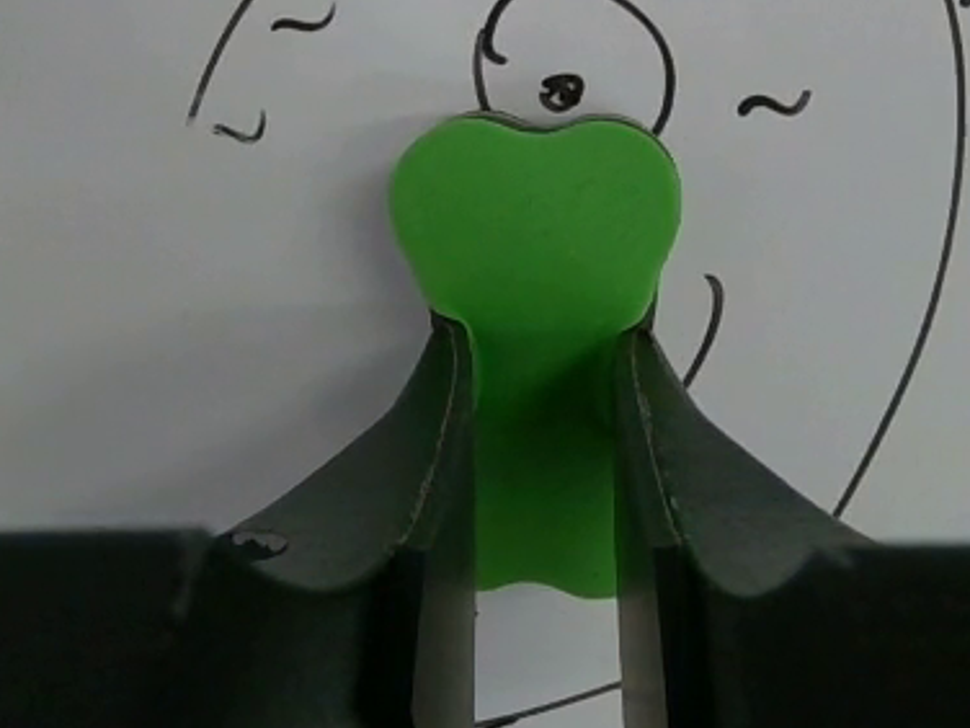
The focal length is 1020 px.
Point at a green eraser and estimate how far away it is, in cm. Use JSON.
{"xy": [535, 233], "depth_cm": 13.7}
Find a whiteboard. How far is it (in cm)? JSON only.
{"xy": [39, 298], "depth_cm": 16.2}
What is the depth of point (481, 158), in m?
0.136
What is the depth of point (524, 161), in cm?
13.6
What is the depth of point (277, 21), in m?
0.152
